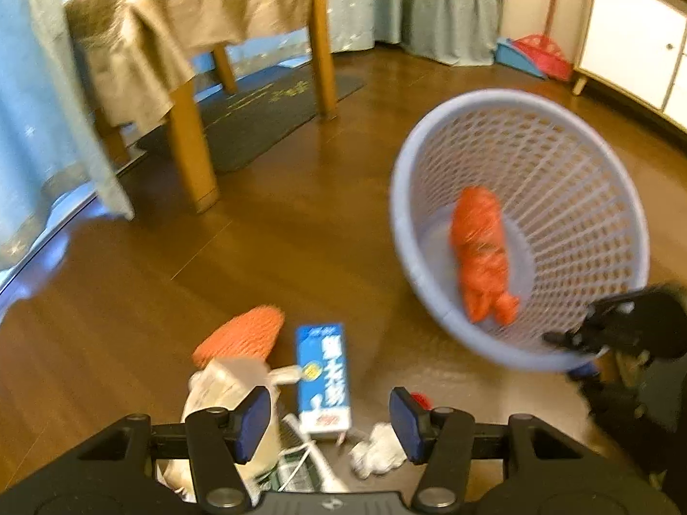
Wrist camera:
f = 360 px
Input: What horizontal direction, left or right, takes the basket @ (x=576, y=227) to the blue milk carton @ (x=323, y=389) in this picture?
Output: left
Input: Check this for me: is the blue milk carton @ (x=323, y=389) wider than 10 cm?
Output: no
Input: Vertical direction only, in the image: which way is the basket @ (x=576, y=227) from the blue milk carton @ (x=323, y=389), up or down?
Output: up
